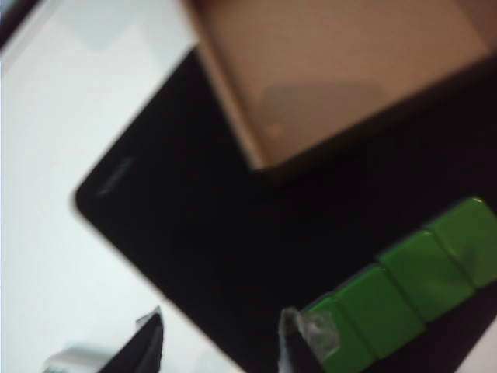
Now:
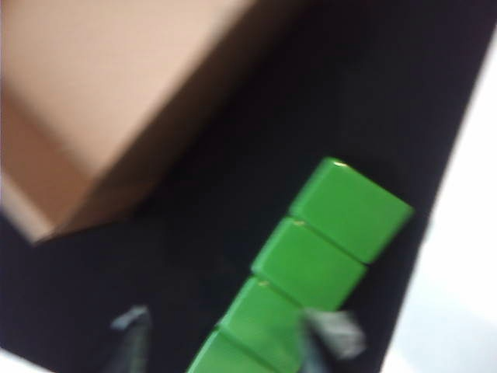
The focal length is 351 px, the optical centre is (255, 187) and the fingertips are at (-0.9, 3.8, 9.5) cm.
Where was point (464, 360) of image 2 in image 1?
out of view
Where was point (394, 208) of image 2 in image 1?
out of view
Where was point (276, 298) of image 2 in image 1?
[390, 287]
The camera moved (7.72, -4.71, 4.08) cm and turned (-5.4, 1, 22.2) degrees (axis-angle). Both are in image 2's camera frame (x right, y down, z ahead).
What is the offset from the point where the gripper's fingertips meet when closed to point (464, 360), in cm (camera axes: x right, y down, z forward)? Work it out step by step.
Match in image 1: out of view, so can't triangulate
Depth by eye ~ 17.5 cm
Right of the camera = (x - centre x) * depth / focal length = (464 - 255) * 17.5 / 351 = 10.4 cm
Down from the camera = (y - centre y) * depth / focal length = (360 - 187) * 17.5 / 351 = 8.6 cm
Offset = (right, down, depth) - fingertips = (10.4, 8.6, 17.5) - (-0.9, 3.8, 9.5) = (11.3, 4.8, 8.0) cm
If I closed now, would that point be between the fingertips? no
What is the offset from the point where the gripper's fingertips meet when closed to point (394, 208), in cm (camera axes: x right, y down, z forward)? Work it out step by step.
Match in image 1: out of view, so can't triangulate
Depth by eye ~ 15.7 cm
Right of the camera = (x - centre x) * depth / focal length = (394 - 255) * 15.7 / 351 = 6.2 cm
Down from the camera = (y - centre y) * depth / focal length = (208 - 187) * 15.7 / 351 = 0.9 cm
Offset = (right, down, depth) - fingertips = (6.2, 0.9, 15.7) - (-0.9, 3.8, 9.5) = (7.1, -2.9, 6.2) cm
If I closed now, would that point be between the fingertips? no
